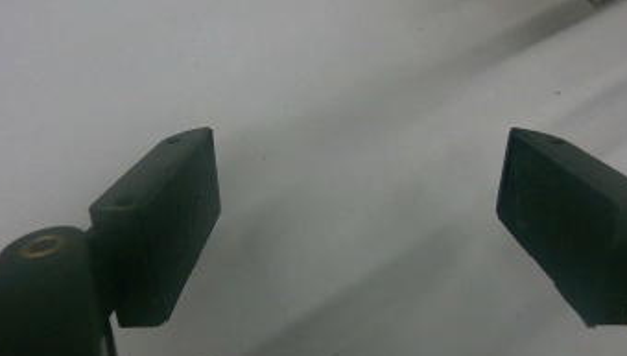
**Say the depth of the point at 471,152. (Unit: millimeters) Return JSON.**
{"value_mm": 124}

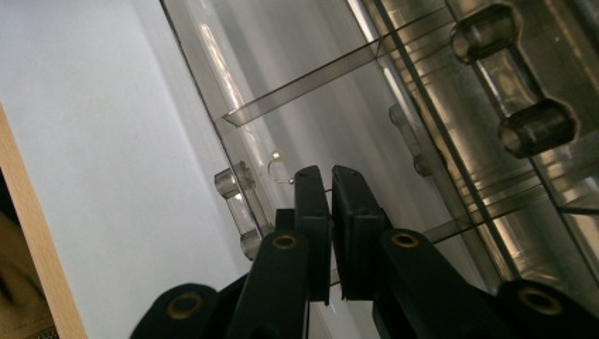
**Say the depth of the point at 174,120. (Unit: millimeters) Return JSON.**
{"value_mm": 167}

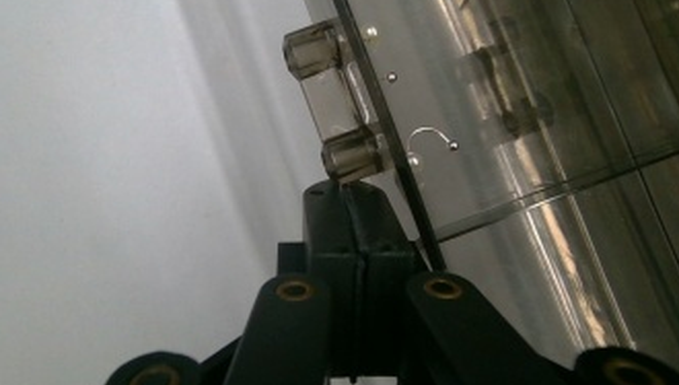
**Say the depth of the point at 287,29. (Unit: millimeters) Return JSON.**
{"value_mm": 150}

